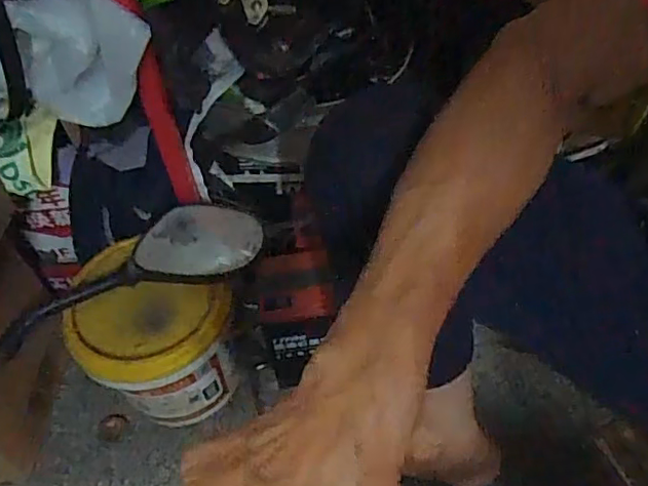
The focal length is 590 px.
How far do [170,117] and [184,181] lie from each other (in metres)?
0.078

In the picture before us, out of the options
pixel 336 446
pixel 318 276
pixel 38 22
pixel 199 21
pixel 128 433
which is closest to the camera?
pixel 336 446

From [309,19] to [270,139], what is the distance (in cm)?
12.2

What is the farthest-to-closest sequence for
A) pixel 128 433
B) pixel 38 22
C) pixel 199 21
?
pixel 128 433 → pixel 199 21 → pixel 38 22

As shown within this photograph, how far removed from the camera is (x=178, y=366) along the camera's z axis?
0.578 m

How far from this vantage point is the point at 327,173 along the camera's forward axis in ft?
2.275

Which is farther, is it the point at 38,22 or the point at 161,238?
the point at 161,238

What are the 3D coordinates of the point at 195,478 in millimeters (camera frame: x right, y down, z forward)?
(-52, 95, 239)

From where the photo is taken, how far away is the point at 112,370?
1.874 feet

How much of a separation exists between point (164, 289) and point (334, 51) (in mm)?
294

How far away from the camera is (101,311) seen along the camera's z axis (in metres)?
0.612

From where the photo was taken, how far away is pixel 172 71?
0.585m

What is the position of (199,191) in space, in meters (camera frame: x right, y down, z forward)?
(-0.135, -0.056, 0.644)

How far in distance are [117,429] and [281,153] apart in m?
0.383

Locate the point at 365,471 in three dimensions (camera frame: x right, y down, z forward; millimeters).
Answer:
(16, 88, 232)

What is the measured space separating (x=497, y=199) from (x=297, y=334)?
1.243 ft

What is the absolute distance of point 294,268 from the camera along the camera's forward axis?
61.7 cm

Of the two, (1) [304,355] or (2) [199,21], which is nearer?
(2) [199,21]

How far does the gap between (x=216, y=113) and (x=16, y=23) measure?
0.661 feet

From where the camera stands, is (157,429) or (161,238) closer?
(161,238)

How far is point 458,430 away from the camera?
22.20 inches

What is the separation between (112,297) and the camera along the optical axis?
614mm

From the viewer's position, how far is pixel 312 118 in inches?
23.16
